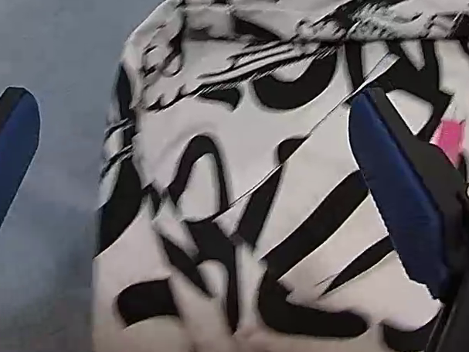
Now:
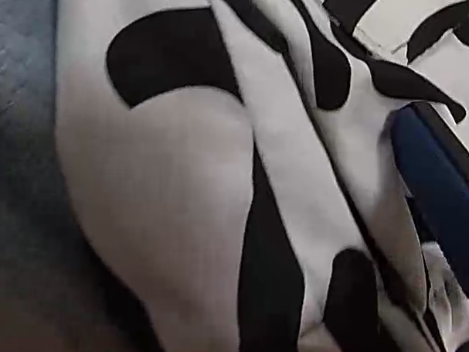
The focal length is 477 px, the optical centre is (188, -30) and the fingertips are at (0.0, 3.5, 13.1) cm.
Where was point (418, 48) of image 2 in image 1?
[347, 276]
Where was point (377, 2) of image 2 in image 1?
[318, 249]
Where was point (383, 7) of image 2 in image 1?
[323, 251]
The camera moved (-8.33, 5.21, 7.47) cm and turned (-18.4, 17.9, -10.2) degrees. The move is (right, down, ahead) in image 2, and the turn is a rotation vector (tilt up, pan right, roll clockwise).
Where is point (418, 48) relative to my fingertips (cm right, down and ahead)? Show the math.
In image 1: (347, 276)
Lens distortion: noticeable, but triangulation still works here
Corrected for the turn = (347, 276) rotated by (18.4, -17.9, 10.2) degrees = (147, 92)
Parallax in x = 147 - 418 = -271 px
Pixels from centre = 147 - 188 = -41 px
Depth = (focal length * move right - pixels from centre * move ahead) / parallax = (477 * (-8.33) - (-41) * 7.47) / (-271) = (-3973.41 - (-306.27)) / (-271) = -3667.14 / (-271) = 13.5 cm
Right of the camera: about 7.2 cm
Down from the camera: about 2.4 cm
Offset = (right, down, depth) - fingertips = (7.2, 2.4, 13.5) - (0.0, 3.5, 13.1) = (7.2, -1.1, 0.4) cm
Would the fingertips close on that exact spot? no
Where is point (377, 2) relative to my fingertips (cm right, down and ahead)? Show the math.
In image 1: (318, 249)
Lens distortion: noticeable, but triangulation still works here
Corrected for the turn = (318, 249) rotated by (18.4, -17.9, 10.2) degrees = (128, 70)
Parallax in x = 128 - 377 = -249 px
Pixels from centre = 128 - 188 = -60 px
Depth = (focal length * move right - pixels from centre * move ahead) / parallax = (477 * (-8.33) - (-60) * 7.47) / (-249) = (-3973.41 - (-448.2)) / (-249) = -3525.21 / (-249) = 14.2 cm
Right of the camera: about 5.9 cm
Down from the camera: about 1.0 cm
Offset = (right, down, depth) - fingertips = (5.9, 1.0, 14.2) - (0.0, 3.5, 13.1) = (5.9, -2.5, 1.1) cm
Would the fingertips close on that exact spot? no
